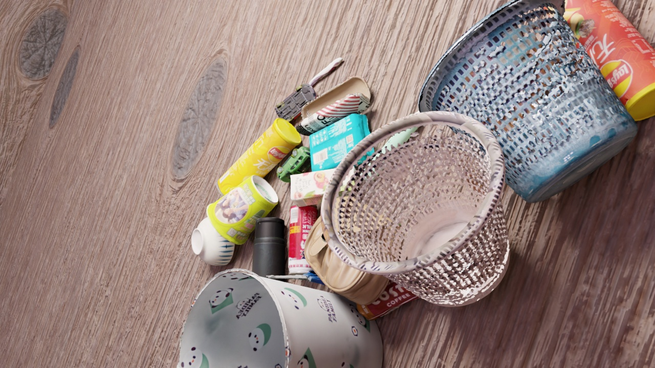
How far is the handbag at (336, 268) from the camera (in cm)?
77.1
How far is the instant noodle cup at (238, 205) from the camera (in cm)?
99.6
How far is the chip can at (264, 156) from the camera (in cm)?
102.5
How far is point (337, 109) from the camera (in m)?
0.883
